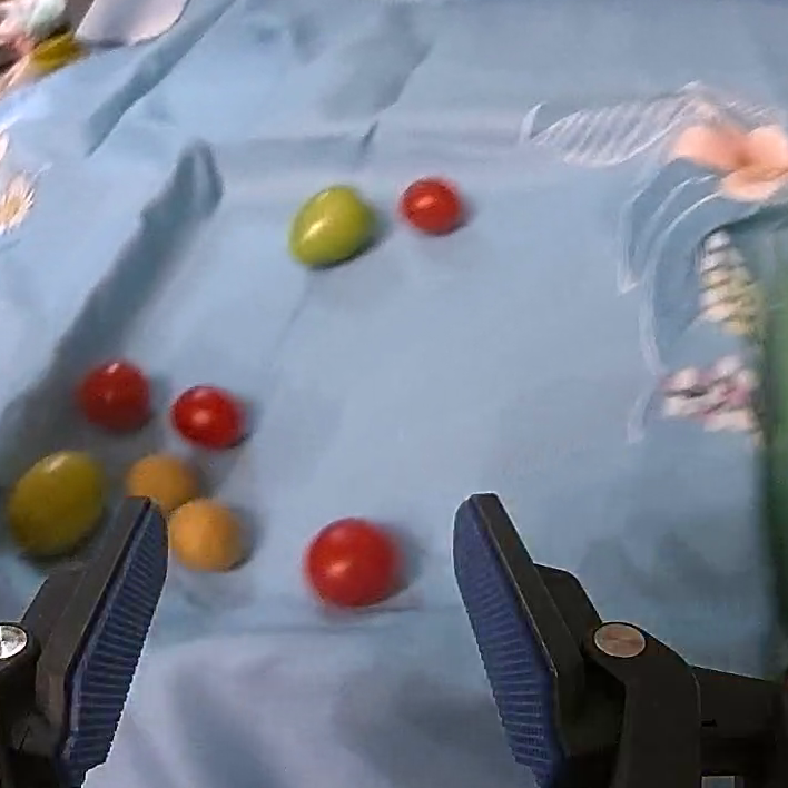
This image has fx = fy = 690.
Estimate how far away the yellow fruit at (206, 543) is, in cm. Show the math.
Real size ≈ 2.5 cm
Edge pixels: (200, 498), (210, 571)
Apparent size = √((210 − 200)² + (571 − 498)²) = 74 px
Distance = focal length × real size ÷ apparent size = 690 × 2.5 ÷ 74 = 23.3 cm
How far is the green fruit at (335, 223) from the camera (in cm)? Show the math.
Real size ≈ 4.1 cm
Edge pixels: (296, 256), (363, 201)
Apparent size = √((363 − 296)² + (256 − 201)²) = 87 px
Distance = focal length × real size ÷ apparent size = 690 × 4.1 ÷ 87 = 32.5 cm
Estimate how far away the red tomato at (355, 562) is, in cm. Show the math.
Real size ≈ 2.9 cm
Edge pixels: (305, 562), (399, 562)
Apparent size = 399 − 305 = 94 px
Distance = focal length × real size ÷ apparent size = 690 × 2.9 ÷ 94 = 21.3 cm
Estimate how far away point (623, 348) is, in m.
0.250
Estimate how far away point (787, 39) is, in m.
0.365
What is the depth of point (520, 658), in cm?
7.9
